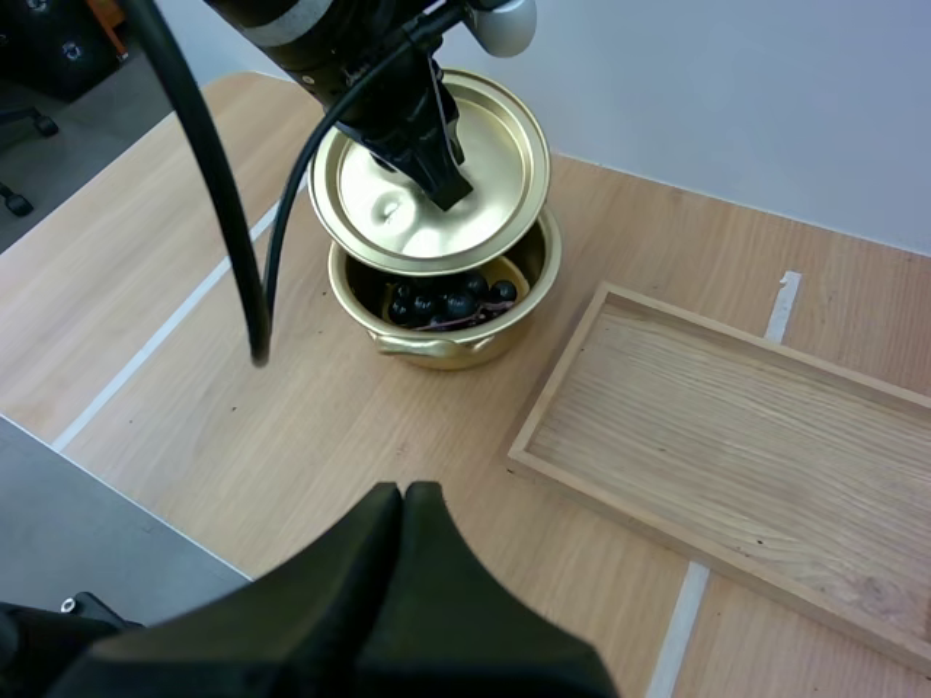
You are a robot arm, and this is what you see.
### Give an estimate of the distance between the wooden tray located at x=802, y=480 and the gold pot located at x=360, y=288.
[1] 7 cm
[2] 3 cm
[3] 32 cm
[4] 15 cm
3

